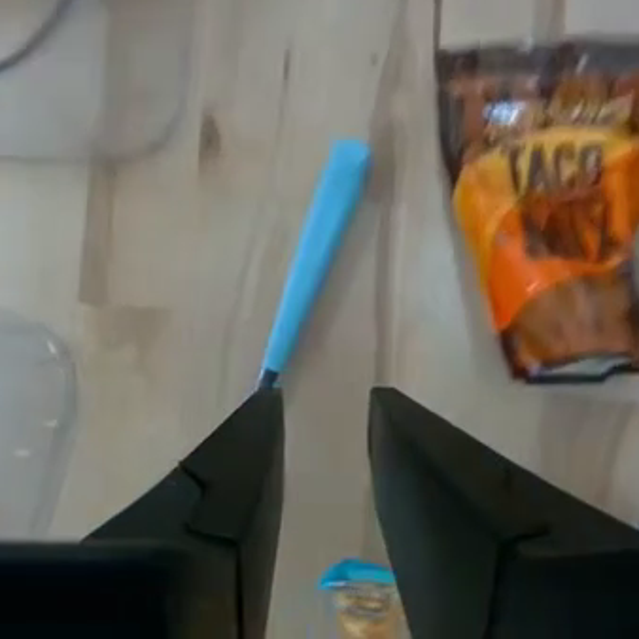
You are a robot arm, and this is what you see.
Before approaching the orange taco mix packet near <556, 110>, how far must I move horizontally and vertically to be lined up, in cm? 9.0cm right and 4.6cm up to line up with the orange taco mix packet near <556, 110>.
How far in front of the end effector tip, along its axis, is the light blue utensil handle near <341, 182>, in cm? Around 12.5cm to go.
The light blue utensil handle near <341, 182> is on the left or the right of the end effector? Pretty sure it's right.
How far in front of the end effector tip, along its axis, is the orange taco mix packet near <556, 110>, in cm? I'd say 13.1cm.
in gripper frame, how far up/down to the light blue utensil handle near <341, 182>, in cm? For the arm to point straight at the light blue utensil handle near <341, 182>, its up/down shift in the gripper frame is 2.1cm up.
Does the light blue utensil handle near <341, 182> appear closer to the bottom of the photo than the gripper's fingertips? No.
